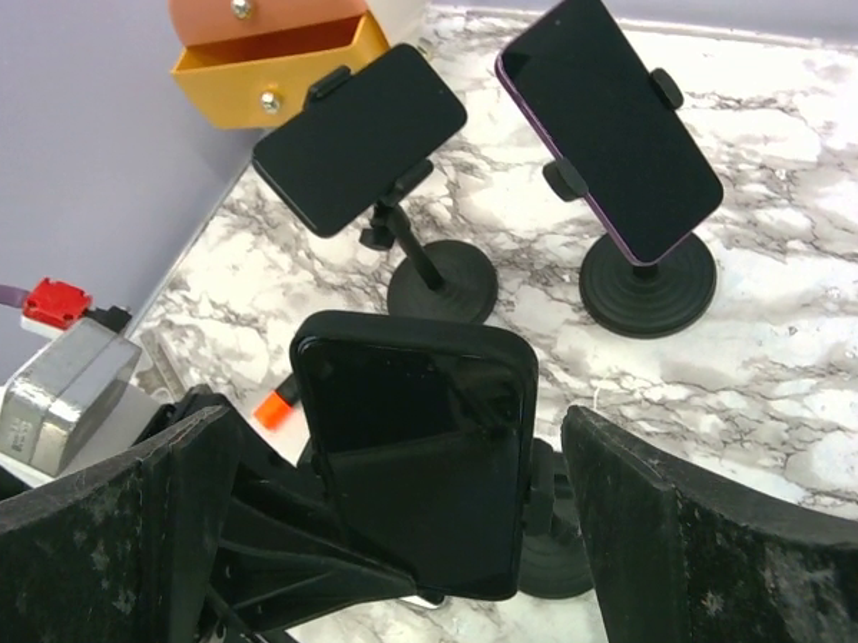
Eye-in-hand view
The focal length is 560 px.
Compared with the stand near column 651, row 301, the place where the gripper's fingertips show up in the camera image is lower.
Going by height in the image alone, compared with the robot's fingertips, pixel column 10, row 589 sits lower.
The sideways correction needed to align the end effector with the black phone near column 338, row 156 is 4.2 centimeters left.
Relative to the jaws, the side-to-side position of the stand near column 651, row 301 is 20.3 centimeters right.
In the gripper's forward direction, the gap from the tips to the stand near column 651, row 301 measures 25.2 centimeters.
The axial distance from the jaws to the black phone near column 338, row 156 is 23.5 centimeters.
